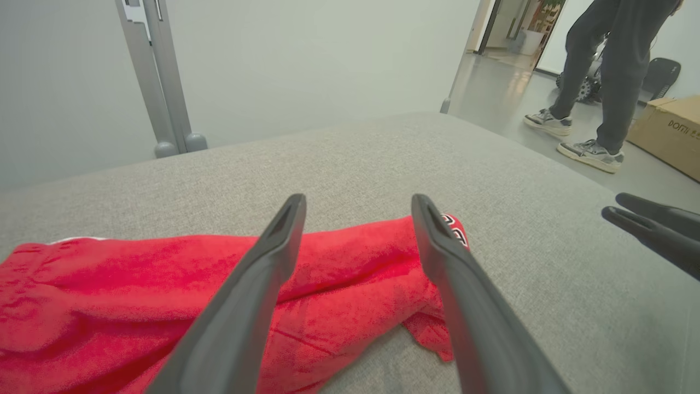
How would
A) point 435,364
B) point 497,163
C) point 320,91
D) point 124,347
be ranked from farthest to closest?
point 320,91 > point 497,163 > point 435,364 > point 124,347

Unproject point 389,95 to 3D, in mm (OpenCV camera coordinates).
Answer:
(135, -315, 905)

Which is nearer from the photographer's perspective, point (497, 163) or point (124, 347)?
point (124, 347)

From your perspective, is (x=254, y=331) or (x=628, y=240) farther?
(x=628, y=240)

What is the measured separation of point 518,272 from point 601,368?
0.275 feet

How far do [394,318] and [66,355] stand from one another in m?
0.140

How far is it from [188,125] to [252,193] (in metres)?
0.440

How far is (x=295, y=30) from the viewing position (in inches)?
24.17

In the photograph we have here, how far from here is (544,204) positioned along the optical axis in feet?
1.129

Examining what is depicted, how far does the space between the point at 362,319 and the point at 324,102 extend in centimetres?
71.1

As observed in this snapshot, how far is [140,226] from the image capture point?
0.694ft

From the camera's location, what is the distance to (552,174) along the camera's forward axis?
1.418 feet

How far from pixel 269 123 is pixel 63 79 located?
15.29 inches

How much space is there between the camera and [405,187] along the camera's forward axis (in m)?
0.315

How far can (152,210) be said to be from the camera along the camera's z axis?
0.228 metres

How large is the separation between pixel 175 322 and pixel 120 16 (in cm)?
55.8

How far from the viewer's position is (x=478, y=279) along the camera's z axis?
0.227ft

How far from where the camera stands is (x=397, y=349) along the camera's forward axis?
6.59 inches

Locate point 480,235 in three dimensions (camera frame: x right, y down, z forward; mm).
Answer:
(132, 48, 269)

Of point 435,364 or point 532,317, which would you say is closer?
point 435,364

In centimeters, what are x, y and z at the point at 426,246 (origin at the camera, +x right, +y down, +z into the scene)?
(2.4, 1.9, 8.5)

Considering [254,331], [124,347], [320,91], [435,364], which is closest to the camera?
[254,331]

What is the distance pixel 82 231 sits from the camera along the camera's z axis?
7.89 inches
